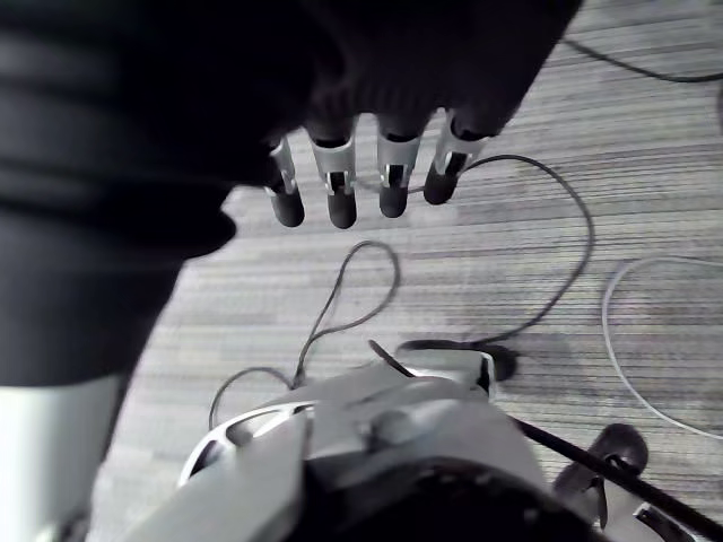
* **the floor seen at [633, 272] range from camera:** 0.523 m
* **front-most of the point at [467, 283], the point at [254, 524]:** the point at [254, 524]
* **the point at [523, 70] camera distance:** 0.072 m
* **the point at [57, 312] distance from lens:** 0.087 m
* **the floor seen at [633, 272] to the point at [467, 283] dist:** 0.242 m
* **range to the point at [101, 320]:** 0.093 m
